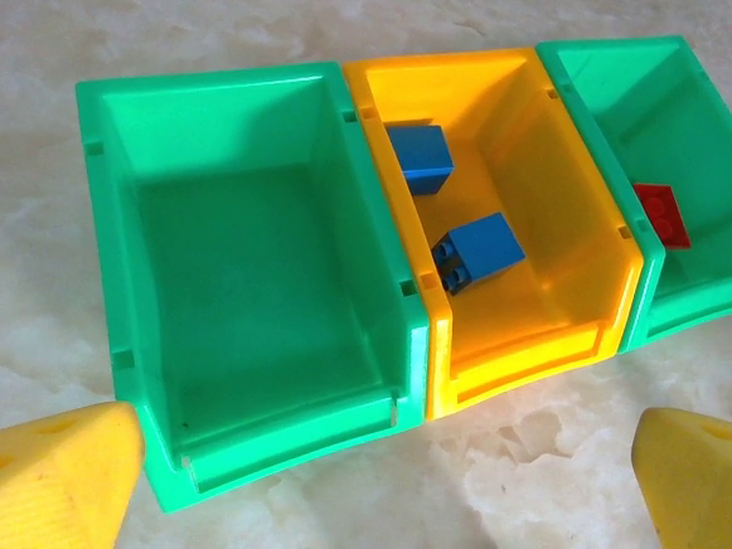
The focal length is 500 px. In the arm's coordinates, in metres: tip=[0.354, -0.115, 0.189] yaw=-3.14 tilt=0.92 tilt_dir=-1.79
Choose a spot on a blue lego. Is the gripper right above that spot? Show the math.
Blue lego: pixel (476, 249)
Where the gripper would land: (297, 458)
Gap right in the picture: about 0.090 m
Gap up in the picture: about 0.111 m
Picture right, in the arm's axes = (cos(yaw), sin(yaw)) = (cos(-3.14), sin(-3.14)) = (-1.000, -0.002)
Picture up, in the arm's axes = (-sin(yaw), cos(yaw)) = (0.002, -1.000)
Move = gap right * picture right + gap up * picture up = 0.090 * (-1.000, -0.002) + 0.111 * (0.002, -1.000) = (-0.090, -0.111) m
Goal = tip + move = (0.354, -0.115) + (-0.090, -0.111) = (0.264, -0.226) m
Length of the move = sqrt((-0.090)^2 + (-0.111)^2) = 0.143 m
Lined up (within 0.02 m)? 0.143 >= 0.02, so no
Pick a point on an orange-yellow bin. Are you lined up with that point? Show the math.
Orange-yellow bin: pixel (547, 316)
Where the gripper would land: (297, 458)
Gap right in the picture: about 0.149 m
Gap up in the picture: about 0.085 m
Picture right, in the arm's axes = (cos(yaw), sin(yaw)) = (cos(-3.14), sin(-3.14)) = (-1.000, -0.002)
Picture up, in the arm's axes = (-sin(yaw), cos(yaw)) = (0.002, -1.000)
Move = gap right * picture right + gap up * picture up = 0.149 * (-1.000, -0.002) + 0.085 * (0.002, -1.000) = (-0.149, -0.085) m
Goal = tip + move = (0.354, -0.115) + (-0.149, -0.085) = (0.205, -0.200) m
Length of the move = sqrt((-0.149)^2 + (-0.085)^2) = 0.172 m
Lined up (within 0.02 m)? 0.172 >= 0.02, so no
